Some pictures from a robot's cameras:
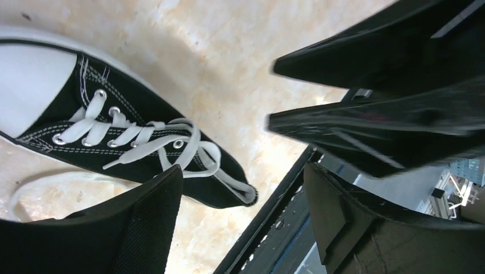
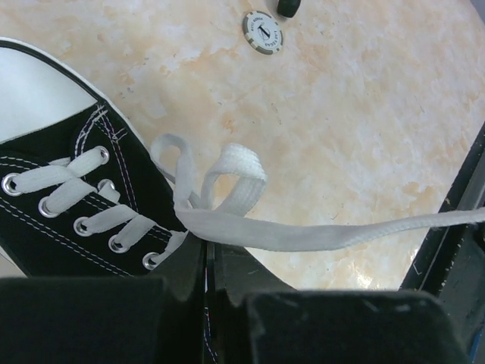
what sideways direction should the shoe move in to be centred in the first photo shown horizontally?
right
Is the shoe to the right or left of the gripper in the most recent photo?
left
